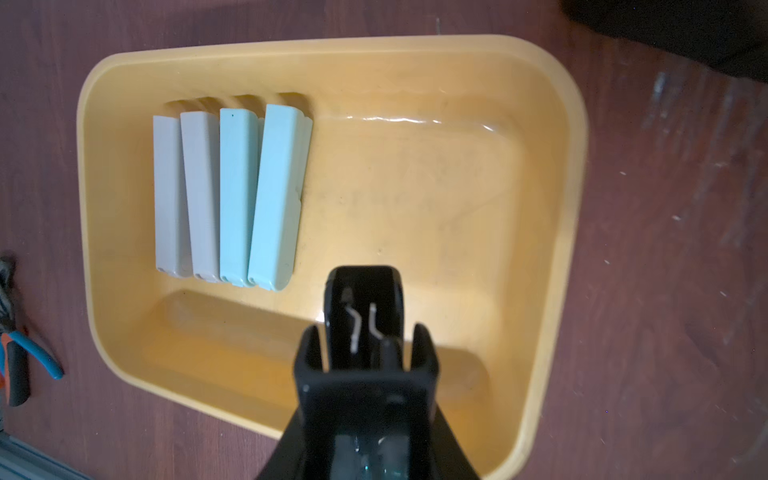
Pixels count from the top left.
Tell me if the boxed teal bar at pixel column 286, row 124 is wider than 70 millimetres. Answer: no
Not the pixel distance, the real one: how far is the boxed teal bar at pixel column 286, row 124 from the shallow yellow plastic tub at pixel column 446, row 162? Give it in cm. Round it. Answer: 12
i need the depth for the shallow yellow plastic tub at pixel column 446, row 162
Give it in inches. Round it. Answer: 8
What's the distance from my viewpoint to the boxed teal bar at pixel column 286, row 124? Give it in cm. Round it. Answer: 20
